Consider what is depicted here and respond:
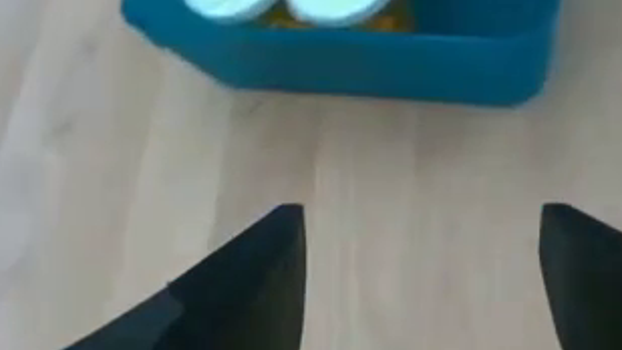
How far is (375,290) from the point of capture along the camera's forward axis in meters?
0.268

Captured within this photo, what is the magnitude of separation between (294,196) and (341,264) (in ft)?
0.129

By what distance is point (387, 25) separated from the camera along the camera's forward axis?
0.829 ft

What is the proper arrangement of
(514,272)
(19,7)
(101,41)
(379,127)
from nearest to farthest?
(514,272)
(379,127)
(101,41)
(19,7)

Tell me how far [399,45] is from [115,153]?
0.175 meters

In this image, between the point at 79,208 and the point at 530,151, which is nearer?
the point at 530,151

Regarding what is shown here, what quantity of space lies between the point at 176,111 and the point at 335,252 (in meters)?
0.118

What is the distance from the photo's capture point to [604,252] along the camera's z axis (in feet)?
0.273

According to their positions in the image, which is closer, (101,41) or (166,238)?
(166,238)

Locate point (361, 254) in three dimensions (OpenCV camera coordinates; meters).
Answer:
(0.022, 0.033, 0.275)

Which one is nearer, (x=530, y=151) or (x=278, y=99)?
(x=530, y=151)

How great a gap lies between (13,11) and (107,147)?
13.6 cm

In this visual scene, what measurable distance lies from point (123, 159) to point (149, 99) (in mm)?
34

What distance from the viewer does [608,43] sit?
26.7cm

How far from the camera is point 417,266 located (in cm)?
26.5

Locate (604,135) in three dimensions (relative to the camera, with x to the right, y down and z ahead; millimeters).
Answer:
(120, -16, 255)

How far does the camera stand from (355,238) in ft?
0.915

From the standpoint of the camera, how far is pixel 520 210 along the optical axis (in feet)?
0.844

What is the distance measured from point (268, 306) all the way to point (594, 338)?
0.043 metres

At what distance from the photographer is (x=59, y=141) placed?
0.359 metres

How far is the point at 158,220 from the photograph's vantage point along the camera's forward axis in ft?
1.043

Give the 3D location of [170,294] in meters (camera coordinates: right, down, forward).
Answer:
(-0.016, 0.013, 0.077)

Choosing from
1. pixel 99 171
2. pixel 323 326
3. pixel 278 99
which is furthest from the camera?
pixel 99 171
